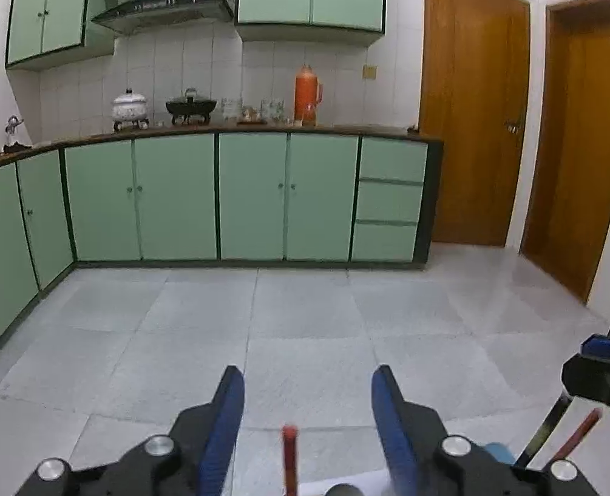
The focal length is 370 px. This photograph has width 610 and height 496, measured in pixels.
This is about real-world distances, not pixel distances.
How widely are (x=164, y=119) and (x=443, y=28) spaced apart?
2.008m

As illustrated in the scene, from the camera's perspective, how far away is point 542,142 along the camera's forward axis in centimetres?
232.0

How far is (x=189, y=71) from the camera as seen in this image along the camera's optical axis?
218.7cm

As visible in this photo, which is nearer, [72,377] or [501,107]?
[72,377]

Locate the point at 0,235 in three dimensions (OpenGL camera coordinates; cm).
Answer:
(-136.1, 10.1, -126.5)

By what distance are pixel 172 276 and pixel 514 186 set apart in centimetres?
255.7

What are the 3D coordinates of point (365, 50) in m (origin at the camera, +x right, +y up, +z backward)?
(0.390, 1.321, -2.218)

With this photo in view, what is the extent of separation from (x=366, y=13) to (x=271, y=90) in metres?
0.816

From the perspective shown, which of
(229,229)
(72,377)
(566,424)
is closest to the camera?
(566,424)

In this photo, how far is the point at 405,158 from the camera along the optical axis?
1934mm

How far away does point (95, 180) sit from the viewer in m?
1.866

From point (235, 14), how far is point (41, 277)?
172.8cm

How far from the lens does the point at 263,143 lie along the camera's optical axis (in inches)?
73.72

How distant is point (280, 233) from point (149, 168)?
2.656 feet

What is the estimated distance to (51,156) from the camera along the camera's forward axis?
1.687 meters

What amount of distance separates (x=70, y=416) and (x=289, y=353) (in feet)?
2.753

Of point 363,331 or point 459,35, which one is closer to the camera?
point 363,331

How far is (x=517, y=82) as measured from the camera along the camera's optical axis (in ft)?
7.597

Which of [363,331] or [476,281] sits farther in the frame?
[476,281]

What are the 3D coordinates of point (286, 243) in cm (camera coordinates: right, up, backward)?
(-10.4, 2.4, -207.8)

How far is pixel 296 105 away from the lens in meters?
1.963

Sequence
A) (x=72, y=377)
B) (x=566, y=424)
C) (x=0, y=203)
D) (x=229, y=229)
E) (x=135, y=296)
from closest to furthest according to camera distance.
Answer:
(x=566, y=424), (x=72, y=377), (x=0, y=203), (x=135, y=296), (x=229, y=229)

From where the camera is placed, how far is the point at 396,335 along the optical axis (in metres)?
1.530
